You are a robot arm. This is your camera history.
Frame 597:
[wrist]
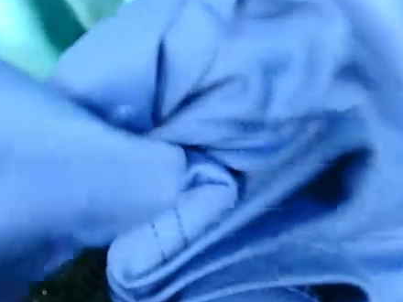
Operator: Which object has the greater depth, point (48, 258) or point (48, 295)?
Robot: point (48, 258)
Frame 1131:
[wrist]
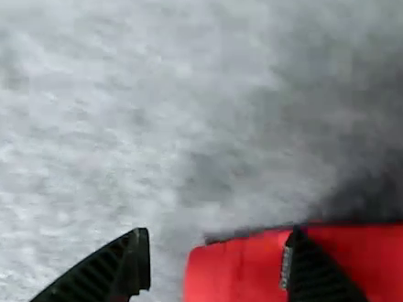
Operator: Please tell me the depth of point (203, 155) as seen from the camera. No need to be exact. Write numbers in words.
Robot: thirteen centimetres
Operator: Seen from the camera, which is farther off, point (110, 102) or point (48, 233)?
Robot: point (48, 233)
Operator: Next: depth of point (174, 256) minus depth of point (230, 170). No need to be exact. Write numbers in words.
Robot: three centimetres
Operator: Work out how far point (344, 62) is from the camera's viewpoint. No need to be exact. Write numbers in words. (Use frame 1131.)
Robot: eleven centimetres
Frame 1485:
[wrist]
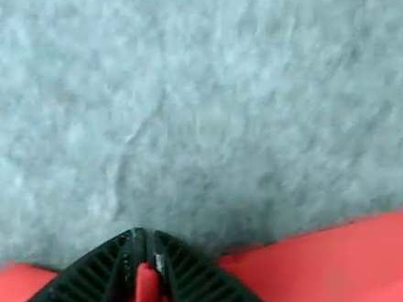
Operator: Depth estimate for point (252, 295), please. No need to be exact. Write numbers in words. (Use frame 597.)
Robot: ten centimetres
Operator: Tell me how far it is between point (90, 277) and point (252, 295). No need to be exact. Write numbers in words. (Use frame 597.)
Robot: four centimetres
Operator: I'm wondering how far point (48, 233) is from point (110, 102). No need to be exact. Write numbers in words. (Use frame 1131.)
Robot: seven centimetres
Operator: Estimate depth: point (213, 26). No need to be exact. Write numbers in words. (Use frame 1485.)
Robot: fourteen centimetres
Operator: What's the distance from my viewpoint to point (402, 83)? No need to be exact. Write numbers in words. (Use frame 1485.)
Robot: fifteen centimetres
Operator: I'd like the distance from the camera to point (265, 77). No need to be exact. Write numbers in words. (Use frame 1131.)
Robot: eleven centimetres
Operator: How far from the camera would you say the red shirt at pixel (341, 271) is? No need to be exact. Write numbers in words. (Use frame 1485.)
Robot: fourteen centimetres
